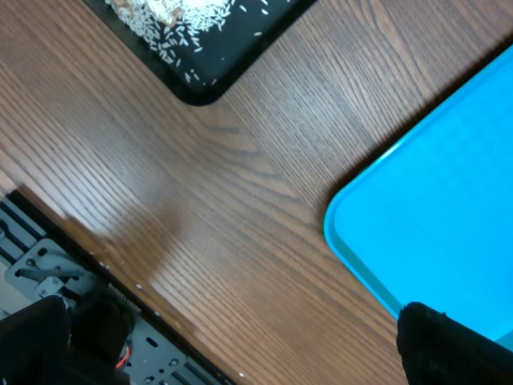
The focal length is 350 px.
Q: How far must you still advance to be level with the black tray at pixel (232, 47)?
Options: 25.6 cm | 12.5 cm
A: 25.6 cm
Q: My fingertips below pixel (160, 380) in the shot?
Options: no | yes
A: no
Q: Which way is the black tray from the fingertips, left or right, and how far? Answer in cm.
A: 0.3 cm to the left
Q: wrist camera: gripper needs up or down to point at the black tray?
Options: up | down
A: up
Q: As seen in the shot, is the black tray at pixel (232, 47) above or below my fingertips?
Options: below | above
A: above
